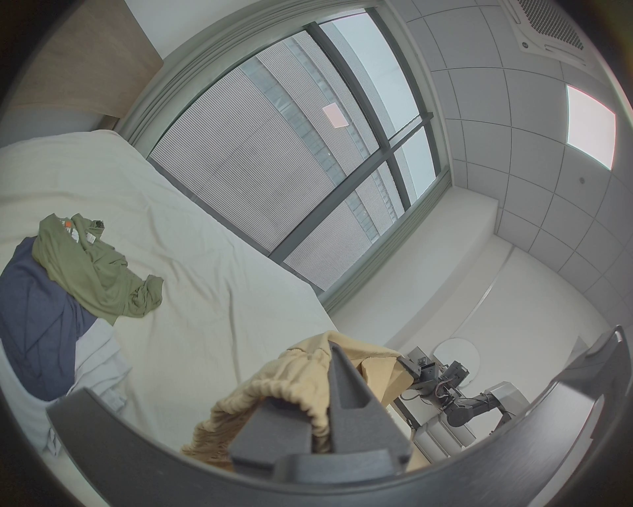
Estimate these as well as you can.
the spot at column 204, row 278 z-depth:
0.52 m
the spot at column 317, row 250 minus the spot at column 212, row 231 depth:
0.98 m
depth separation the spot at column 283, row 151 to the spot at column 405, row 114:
0.25 m
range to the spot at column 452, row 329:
1.81 m
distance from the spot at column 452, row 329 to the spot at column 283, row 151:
2.90 m
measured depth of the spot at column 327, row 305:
2.08 m
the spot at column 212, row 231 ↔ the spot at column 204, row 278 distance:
0.44 m
